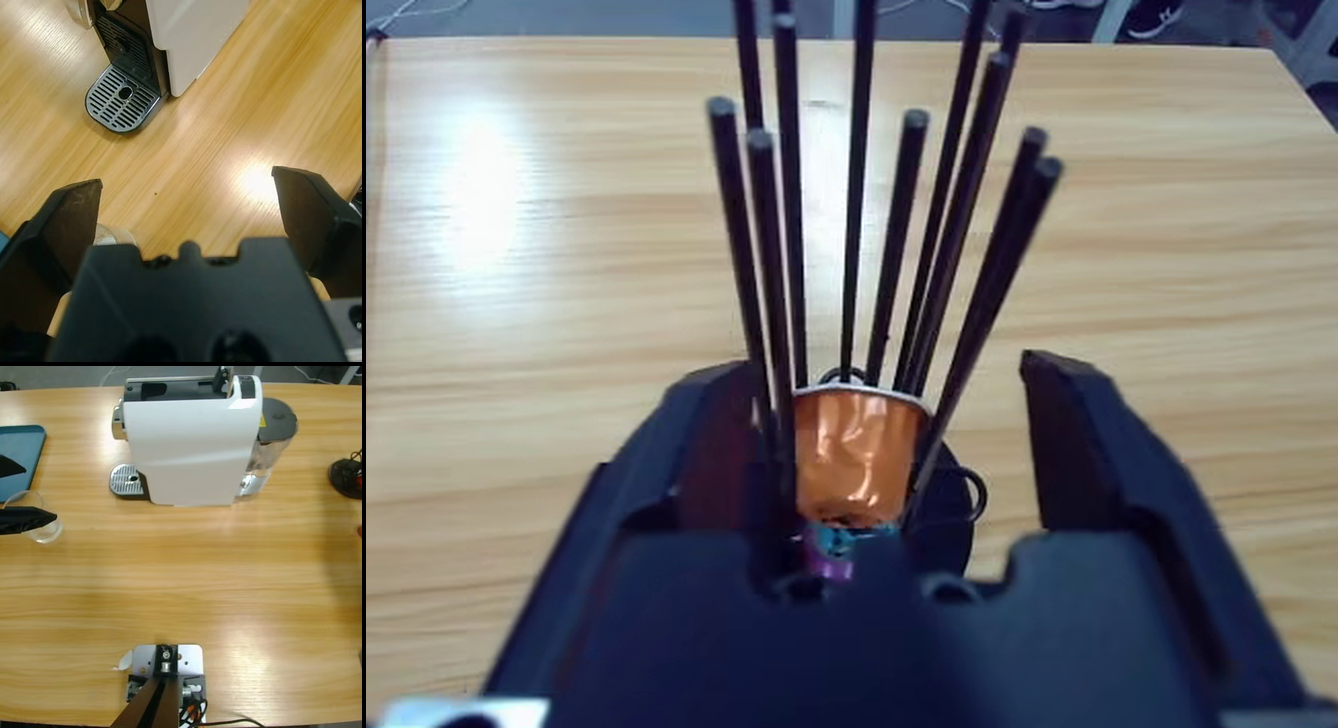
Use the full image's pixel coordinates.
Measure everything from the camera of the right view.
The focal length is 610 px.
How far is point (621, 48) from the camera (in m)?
0.408
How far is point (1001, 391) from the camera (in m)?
0.300
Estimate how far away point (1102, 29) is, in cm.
162.8
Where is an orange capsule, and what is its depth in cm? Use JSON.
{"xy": [859, 455], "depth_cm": 11.7}
